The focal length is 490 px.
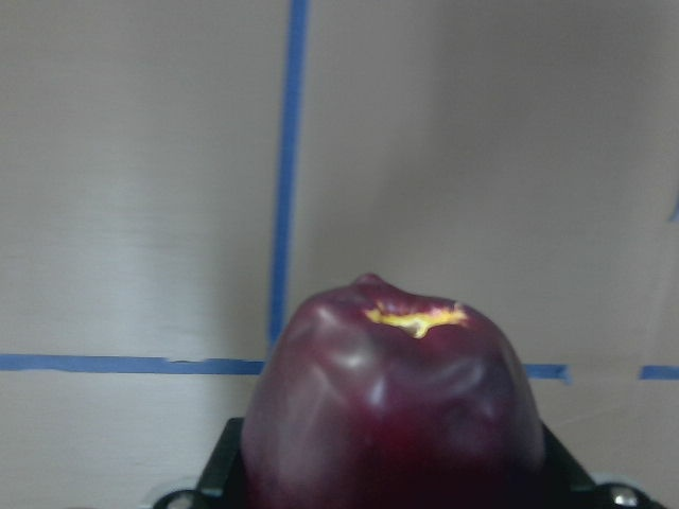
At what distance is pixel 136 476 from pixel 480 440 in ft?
0.836

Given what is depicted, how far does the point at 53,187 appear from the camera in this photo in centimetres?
26.8

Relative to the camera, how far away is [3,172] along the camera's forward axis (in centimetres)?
26.4

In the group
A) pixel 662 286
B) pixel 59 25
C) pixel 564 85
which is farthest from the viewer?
pixel 662 286

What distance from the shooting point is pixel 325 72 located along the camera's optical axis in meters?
0.267

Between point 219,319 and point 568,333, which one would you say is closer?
point 219,319

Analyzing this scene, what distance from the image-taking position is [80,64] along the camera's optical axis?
0.839 feet

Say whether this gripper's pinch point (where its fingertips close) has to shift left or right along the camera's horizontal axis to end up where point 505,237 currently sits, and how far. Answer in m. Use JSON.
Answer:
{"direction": "right", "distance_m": 0.086}

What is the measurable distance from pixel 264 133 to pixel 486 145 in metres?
0.126

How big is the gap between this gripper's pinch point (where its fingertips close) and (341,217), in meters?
0.149

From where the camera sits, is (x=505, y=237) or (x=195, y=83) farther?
(x=505, y=237)

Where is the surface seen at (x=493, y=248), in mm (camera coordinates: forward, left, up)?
(297, -91, 5)

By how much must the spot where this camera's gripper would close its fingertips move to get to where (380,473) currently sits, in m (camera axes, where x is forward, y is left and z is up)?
(-0.027, 0.002, -0.001)

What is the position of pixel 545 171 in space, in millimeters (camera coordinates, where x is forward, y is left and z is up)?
(289, -120, 50)

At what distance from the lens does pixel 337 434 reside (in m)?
0.136

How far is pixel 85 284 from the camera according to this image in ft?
0.923

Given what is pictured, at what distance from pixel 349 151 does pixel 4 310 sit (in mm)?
217

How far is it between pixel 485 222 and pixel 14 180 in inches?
10.43

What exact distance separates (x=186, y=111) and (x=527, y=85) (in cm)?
19.0

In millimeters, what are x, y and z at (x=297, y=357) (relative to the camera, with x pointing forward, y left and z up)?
(156, 14, -32)

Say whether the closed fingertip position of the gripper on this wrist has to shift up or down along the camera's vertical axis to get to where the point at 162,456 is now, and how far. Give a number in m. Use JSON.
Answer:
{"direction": "down", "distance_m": 0.068}

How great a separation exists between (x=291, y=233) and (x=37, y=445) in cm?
20.4

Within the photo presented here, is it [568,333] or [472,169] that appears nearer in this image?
[472,169]

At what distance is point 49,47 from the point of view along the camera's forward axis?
0.829ft

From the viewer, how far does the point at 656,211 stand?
30.0 cm

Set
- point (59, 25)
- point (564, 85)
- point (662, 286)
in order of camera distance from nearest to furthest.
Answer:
point (59, 25)
point (564, 85)
point (662, 286)

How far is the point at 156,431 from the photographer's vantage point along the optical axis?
0.305 m
